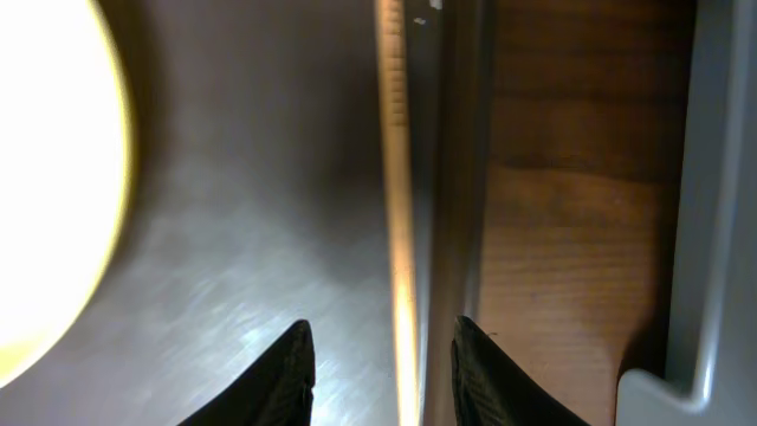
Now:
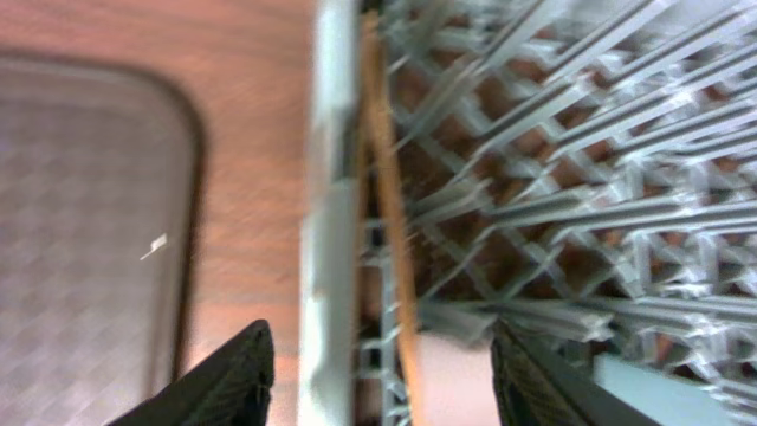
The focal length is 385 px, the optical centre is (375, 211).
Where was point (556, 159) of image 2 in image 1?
out of view
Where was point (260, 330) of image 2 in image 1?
on the gripper
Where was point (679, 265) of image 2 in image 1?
out of view
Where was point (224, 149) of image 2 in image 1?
out of view
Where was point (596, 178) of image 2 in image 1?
out of view
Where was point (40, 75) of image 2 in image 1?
out of view
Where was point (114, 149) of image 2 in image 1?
out of view
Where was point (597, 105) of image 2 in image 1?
out of view
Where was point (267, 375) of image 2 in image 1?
on the gripper
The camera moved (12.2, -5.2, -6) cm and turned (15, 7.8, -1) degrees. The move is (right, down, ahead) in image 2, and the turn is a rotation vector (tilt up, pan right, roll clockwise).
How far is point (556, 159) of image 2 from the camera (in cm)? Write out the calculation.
Same point in image 1: out of view, so can't triangulate
Depth by eye ≈ 25.2 cm
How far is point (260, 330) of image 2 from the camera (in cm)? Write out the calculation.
Same point in image 1: it moves with the camera, so can't triangulate
Depth by eye ≈ 8.6 cm
